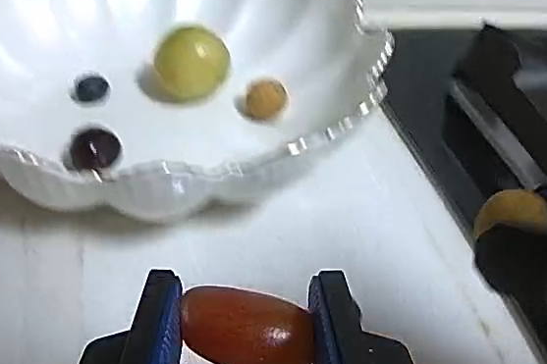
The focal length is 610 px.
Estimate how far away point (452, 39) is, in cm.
49.9
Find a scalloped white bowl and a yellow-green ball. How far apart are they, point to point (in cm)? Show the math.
Scalloped white bowl: at (331, 37), depth ≈ 40.1 cm
Yellow-green ball: at (191, 64), depth ≈ 36.4 cm
Gap in the image plane ≈ 9.4 cm
Depth gap = 40.1 - 36.4 = 3.7 cm
Distance = √(gap in the image plane² + depth gap²) = √(9.4² + 3.7²) = 10.1 cm
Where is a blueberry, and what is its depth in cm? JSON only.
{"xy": [90, 88], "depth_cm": 37.4}
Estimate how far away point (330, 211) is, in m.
0.33
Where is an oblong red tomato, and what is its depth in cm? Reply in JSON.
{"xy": [247, 334], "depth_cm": 11.5}
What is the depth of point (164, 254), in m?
0.30
